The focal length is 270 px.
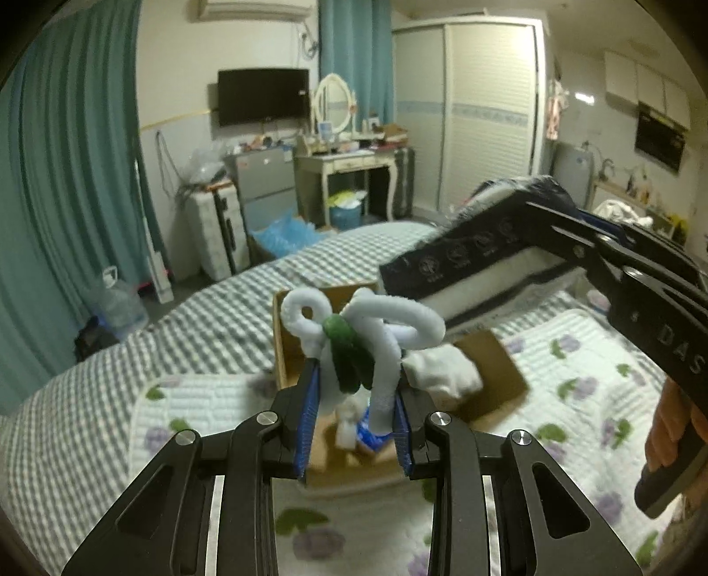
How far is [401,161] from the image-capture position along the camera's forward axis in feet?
6.942

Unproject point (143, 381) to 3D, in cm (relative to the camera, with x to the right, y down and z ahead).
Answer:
(-28.1, 11.1, 27.4)

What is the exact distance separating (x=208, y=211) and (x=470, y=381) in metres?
1.528

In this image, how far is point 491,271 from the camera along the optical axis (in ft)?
0.334

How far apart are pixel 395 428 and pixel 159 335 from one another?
40.3 cm

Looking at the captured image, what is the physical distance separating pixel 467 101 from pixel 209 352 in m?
2.430

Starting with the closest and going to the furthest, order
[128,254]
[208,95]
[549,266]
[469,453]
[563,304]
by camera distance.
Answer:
1. [469,453]
2. [549,266]
3. [563,304]
4. [208,95]
5. [128,254]

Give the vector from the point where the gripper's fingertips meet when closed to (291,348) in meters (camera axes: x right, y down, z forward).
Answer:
(-0.072, 0.024, 0.184)

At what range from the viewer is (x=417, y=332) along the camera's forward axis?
102mm

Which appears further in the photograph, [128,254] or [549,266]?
[128,254]

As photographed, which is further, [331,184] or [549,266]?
[331,184]

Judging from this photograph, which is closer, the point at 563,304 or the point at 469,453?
the point at 469,453

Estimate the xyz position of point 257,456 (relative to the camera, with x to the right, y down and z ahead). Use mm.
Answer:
(-26, 43, 62)

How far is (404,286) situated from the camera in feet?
0.390

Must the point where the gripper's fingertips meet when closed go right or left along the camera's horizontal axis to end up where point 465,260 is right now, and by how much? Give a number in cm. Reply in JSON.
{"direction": "right", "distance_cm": 4.7}

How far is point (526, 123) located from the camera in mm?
1400

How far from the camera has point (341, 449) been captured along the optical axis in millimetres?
240

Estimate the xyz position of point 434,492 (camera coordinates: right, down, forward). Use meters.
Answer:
(0.084, 0.199, 0.220)

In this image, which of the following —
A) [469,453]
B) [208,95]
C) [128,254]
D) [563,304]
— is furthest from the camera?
[128,254]

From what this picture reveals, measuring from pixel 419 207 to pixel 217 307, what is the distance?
2.490m

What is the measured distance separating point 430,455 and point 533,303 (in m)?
0.082

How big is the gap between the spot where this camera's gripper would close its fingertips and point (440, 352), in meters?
0.182

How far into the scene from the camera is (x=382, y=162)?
1.989m

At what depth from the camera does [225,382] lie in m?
0.294

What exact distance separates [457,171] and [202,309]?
91.54 inches

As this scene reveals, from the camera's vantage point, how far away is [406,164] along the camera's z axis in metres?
2.158

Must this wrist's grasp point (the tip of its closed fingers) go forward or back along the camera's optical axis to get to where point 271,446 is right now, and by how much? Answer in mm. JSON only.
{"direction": "back", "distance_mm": 59}
